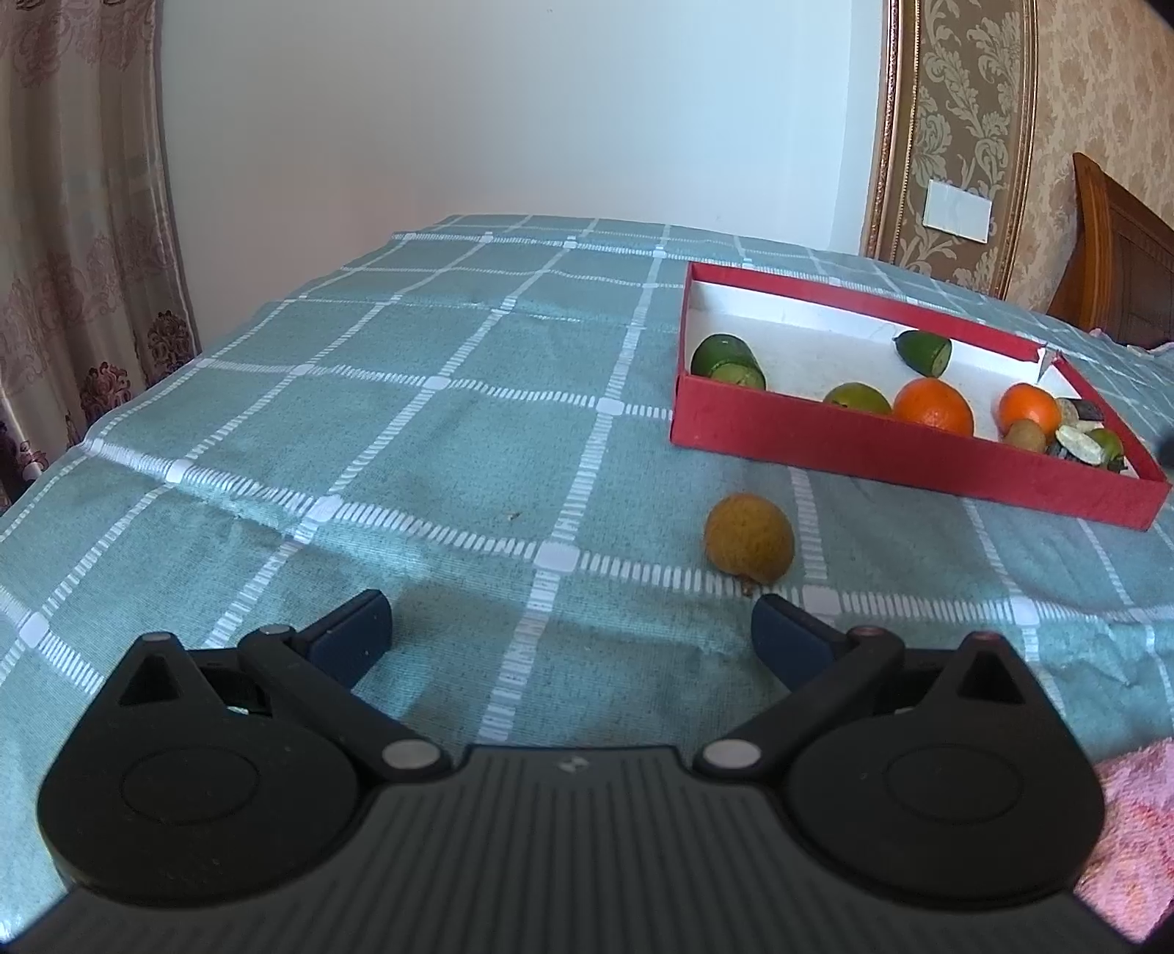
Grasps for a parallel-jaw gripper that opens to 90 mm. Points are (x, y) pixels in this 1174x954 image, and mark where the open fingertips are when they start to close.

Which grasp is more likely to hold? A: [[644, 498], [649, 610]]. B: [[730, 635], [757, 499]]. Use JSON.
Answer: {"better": "B", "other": "misses"}

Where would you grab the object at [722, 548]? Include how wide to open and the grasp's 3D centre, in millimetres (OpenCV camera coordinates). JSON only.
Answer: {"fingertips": [[671, 589], [813, 539]], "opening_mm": 58, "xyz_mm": [56, 31, 166]}

